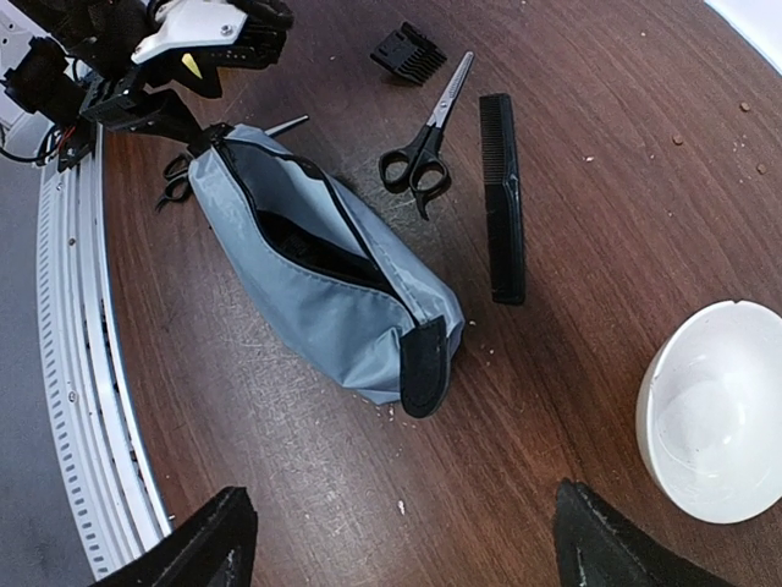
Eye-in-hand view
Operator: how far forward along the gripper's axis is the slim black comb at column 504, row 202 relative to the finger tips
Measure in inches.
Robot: Close to 8.4 inches.
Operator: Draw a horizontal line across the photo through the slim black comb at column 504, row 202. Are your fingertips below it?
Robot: Yes.
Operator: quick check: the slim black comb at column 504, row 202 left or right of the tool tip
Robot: Right, as far as I can tell.
